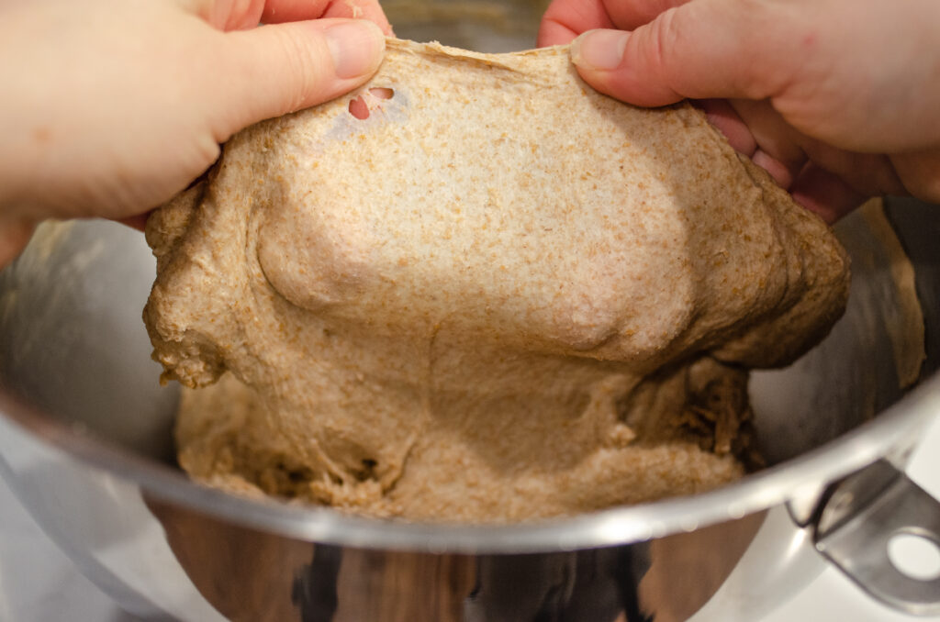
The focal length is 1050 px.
The real-world length of the whole wheat dough at 478,298 comes to approximately 175 millimetres.
